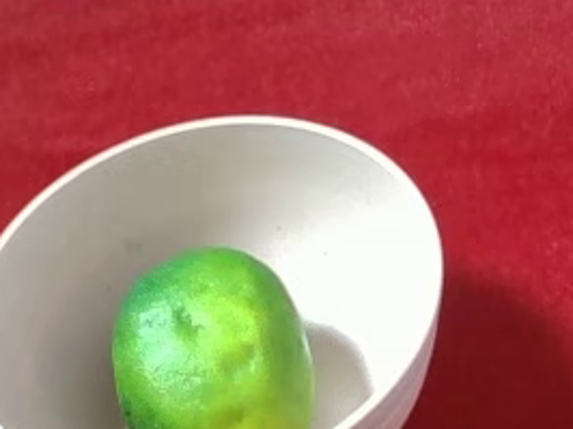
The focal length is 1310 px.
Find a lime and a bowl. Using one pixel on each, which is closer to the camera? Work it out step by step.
Lime: at (212, 363), depth ≈ 40.2 cm
Bowl: at (365, 192), depth ≈ 44.2 cm
Compare the depths: 40.2 < 44.2
Closer: lime
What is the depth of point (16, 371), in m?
0.41
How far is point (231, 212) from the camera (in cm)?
47.0
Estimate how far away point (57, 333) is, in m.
0.44
